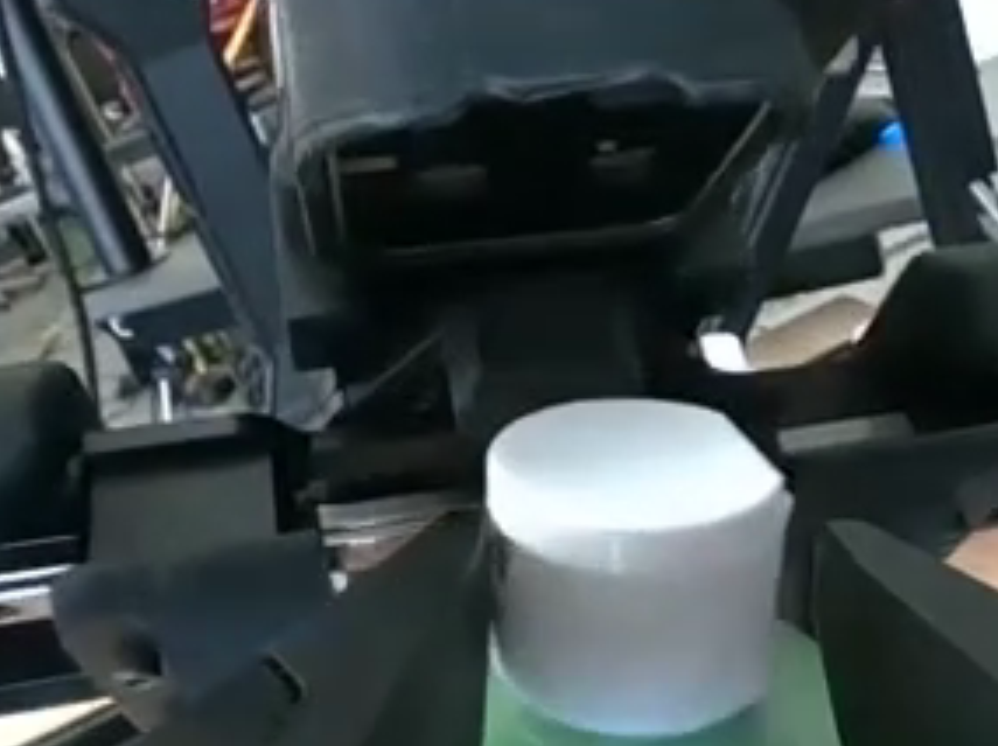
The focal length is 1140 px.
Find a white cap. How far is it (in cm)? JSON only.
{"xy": [639, 506], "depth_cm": 9.8}
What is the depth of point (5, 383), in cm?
12.8
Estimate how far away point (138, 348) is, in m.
1.06
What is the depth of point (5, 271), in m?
5.25
